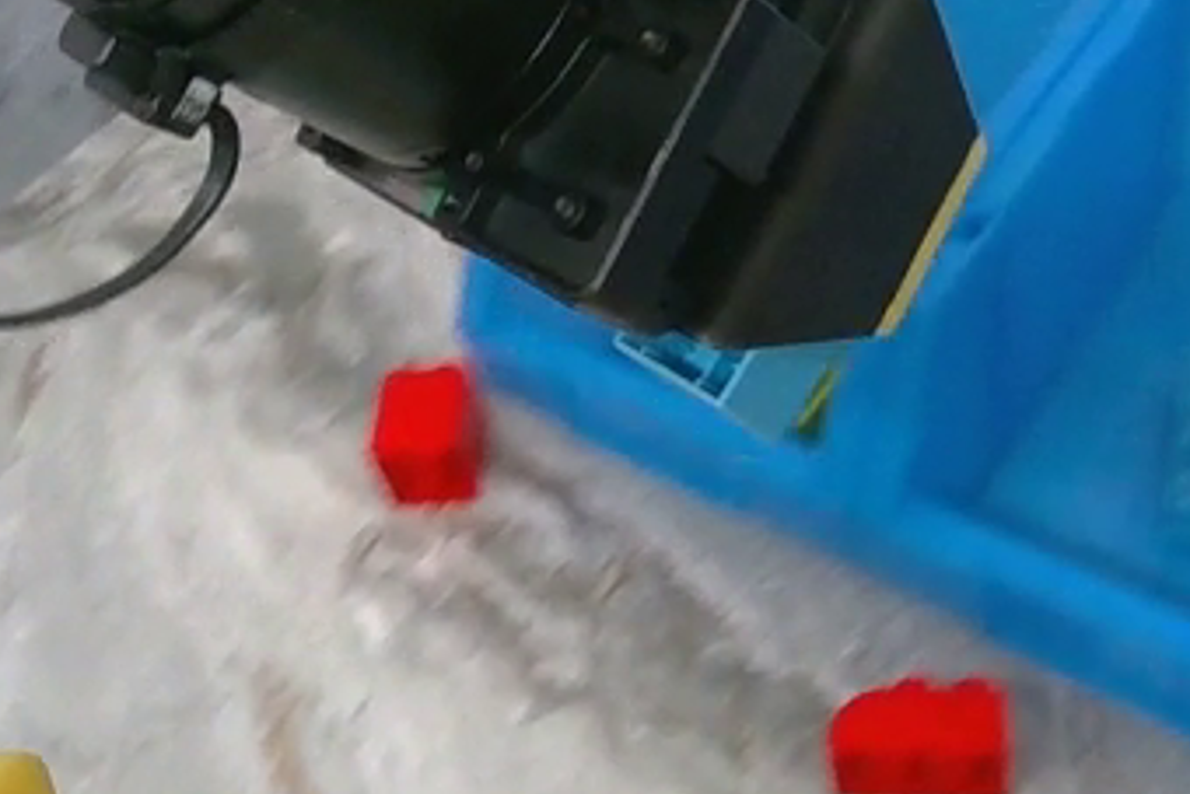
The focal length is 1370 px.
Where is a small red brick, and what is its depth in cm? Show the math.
Pixel: (922, 739)
Edges: (827, 743), (1013, 743)
Apparent size = 1013 - 827 = 186 px
True size ≈ 4.8 cm
Distance from the camera = focal length · true size / apparent size = 1370 · 4.8 / 186 = 35.4 cm
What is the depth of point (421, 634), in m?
0.445
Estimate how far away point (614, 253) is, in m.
0.164
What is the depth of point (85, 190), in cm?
65.0
